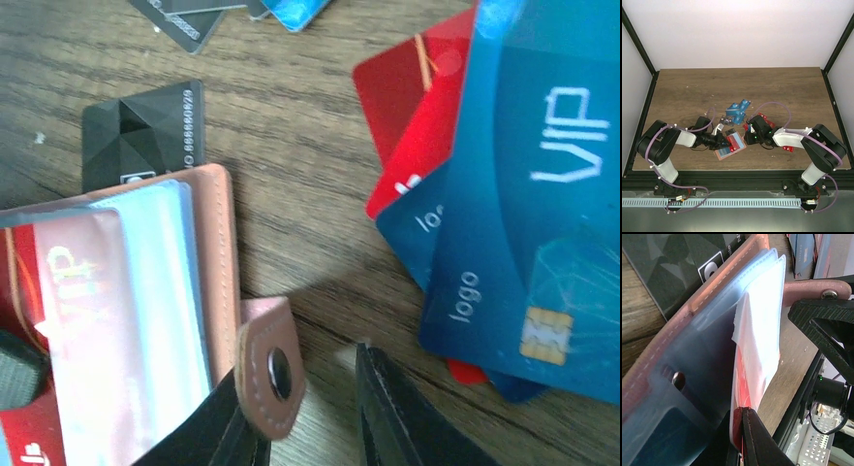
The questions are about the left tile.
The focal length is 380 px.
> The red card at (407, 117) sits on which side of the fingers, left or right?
Right
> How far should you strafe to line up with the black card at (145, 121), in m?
Left: 0.058 m
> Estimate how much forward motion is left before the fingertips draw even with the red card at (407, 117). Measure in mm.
28 mm
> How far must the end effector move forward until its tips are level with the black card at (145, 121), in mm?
59 mm
